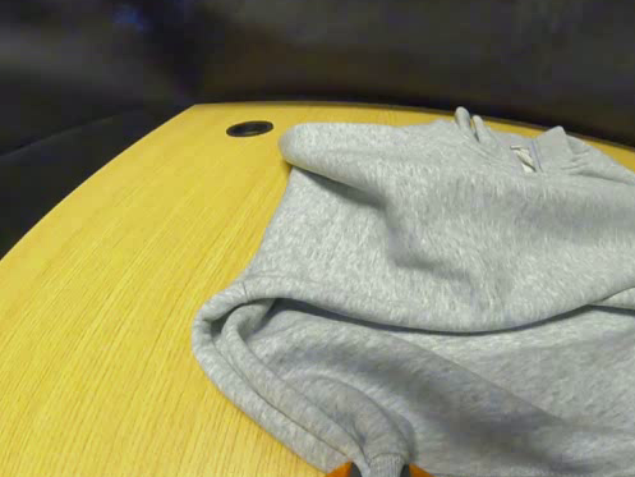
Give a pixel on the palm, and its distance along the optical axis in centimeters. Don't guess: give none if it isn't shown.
none
Which is nearest the camera out of point (x=470, y=62) and point (x=413, y=177)? Tell me briefly.
point (x=413, y=177)
Give me the depth of point (x=607, y=307). Report lengths in centimeters. Answer in a sentence.
I'd say 19.1 centimeters.
12 centimeters — is the grey sweatshirt located at (x=516, y=312) closer than that to the camera? Reply YES or NO. Don't guess: give none if it isn't shown.
NO.
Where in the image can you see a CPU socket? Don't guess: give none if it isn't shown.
none
